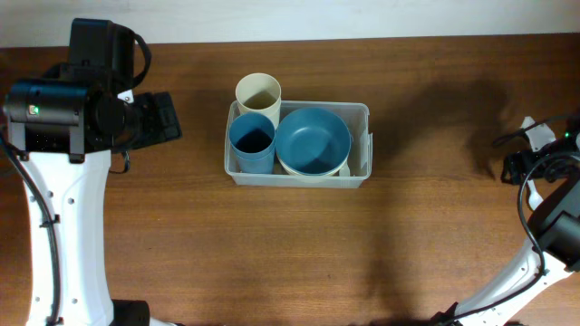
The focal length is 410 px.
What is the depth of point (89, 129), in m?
0.36
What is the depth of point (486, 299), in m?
0.64
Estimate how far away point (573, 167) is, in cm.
85.2
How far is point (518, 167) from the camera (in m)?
0.87
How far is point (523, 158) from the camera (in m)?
0.85
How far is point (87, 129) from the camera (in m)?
0.36
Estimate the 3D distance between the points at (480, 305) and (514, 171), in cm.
34.4
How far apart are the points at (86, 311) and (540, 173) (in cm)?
84.7
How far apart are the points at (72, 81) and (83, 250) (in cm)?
15.2
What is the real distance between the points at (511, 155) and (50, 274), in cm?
86.2
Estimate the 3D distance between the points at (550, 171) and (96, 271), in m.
0.84
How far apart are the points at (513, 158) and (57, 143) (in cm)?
85.1
